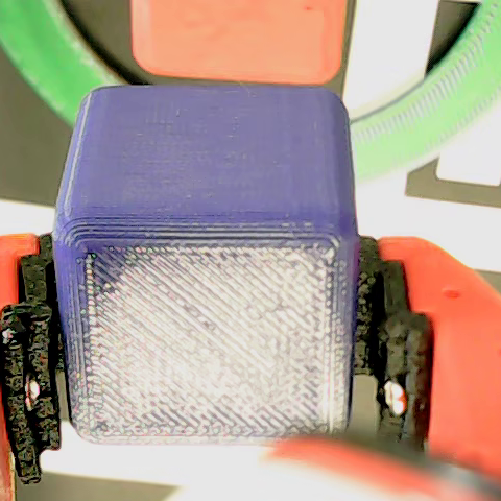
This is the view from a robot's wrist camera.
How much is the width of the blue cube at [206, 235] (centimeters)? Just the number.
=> 4.7
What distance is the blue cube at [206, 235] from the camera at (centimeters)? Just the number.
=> 10.3
